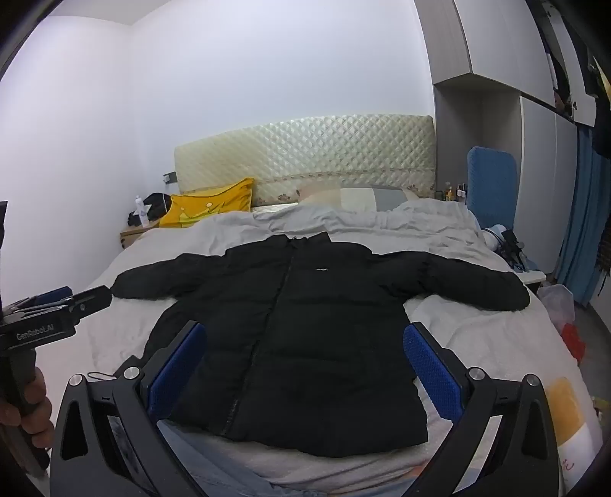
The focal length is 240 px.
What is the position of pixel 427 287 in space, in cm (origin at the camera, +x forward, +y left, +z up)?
(51.7, -30.5, -8.1)

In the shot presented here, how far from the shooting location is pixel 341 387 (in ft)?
1.061

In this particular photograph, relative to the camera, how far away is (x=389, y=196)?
3.572 feet

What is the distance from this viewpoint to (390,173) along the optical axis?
1297mm

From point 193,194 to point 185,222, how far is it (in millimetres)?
324

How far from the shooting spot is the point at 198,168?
142.6 cm

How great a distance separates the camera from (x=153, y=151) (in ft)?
4.841

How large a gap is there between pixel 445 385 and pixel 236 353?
40.0 centimetres

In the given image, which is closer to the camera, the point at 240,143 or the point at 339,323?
the point at 339,323

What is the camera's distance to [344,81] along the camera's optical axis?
1.150m

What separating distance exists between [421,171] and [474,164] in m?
0.443

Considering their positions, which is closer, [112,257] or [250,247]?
[250,247]

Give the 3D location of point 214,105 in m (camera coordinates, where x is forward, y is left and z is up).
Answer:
(1.290, 0.617, 1.022)

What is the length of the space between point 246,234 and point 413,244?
0.644m

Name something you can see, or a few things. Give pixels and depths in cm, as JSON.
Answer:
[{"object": "blue chair", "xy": [492, 183], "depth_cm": 85.3}]

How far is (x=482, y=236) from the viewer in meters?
0.844

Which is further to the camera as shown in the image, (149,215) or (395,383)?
(149,215)

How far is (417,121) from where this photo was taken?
1.131 metres
